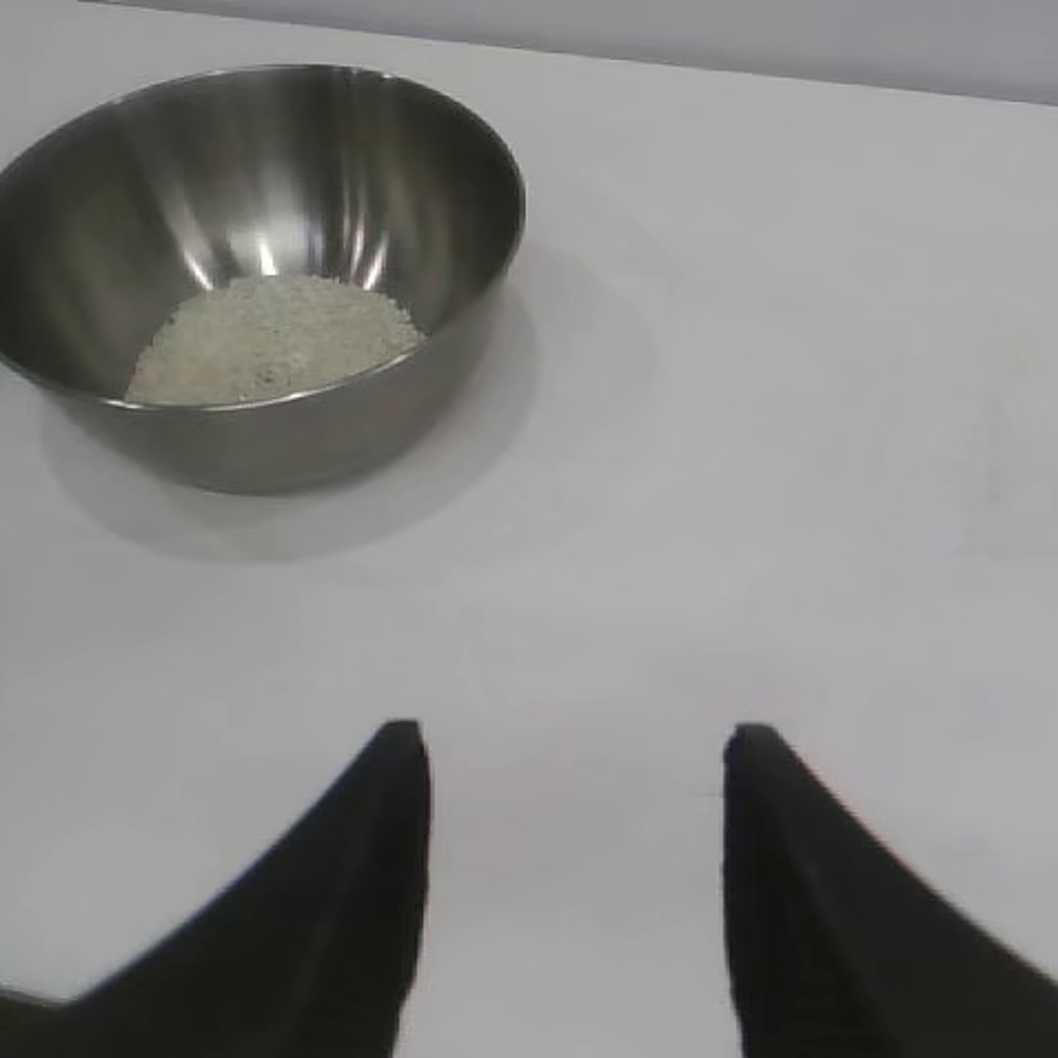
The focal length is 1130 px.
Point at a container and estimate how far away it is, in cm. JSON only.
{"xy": [245, 267], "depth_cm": 47.3}
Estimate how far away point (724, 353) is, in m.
0.46
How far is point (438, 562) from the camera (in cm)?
39.2
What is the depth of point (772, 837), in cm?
9.8
